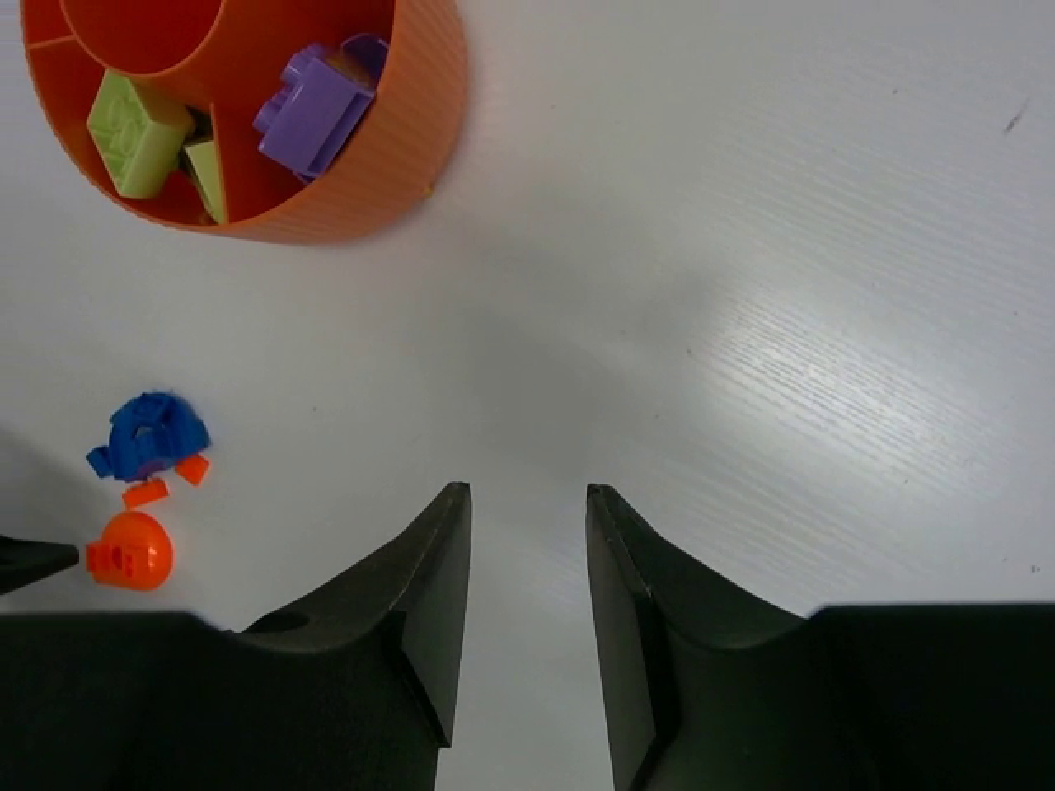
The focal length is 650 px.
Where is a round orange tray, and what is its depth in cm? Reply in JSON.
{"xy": [215, 53], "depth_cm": 19.8}
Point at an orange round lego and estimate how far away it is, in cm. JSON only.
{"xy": [134, 552], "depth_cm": 35.1}
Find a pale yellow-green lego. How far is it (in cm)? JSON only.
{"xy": [137, 127], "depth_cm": 22.6}
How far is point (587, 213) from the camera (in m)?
0.289
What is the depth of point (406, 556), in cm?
9.9
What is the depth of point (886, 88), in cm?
25.7
